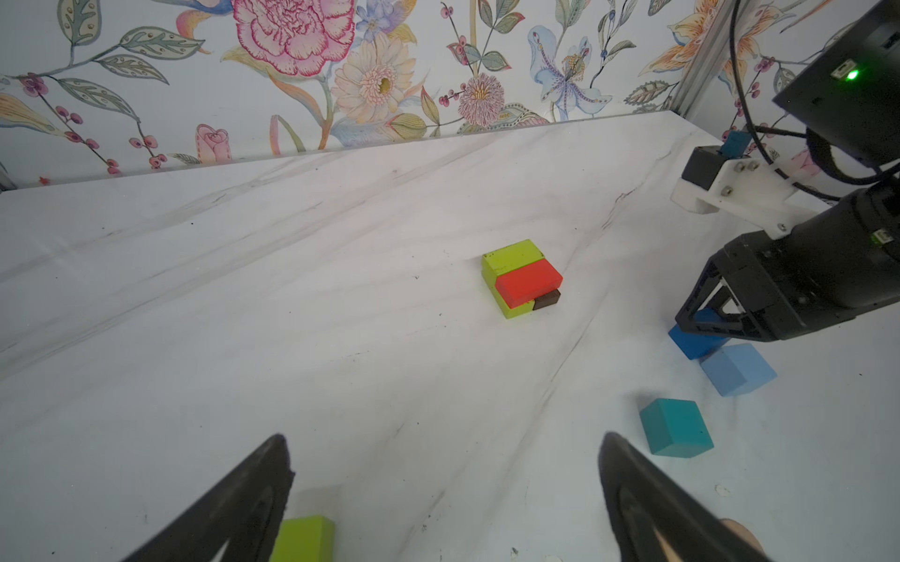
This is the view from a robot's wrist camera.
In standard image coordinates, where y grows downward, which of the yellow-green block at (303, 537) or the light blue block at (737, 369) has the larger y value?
the yellow-green block
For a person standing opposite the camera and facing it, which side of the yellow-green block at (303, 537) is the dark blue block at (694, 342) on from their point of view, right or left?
left
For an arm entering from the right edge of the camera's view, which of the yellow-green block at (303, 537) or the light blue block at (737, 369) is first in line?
the light blue block
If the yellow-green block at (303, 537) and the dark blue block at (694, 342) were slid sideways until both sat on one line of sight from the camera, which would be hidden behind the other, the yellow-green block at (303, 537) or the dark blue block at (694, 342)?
the dark blue block
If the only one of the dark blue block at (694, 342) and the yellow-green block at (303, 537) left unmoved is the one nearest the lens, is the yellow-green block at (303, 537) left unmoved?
yes
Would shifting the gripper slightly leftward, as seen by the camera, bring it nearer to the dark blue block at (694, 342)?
no
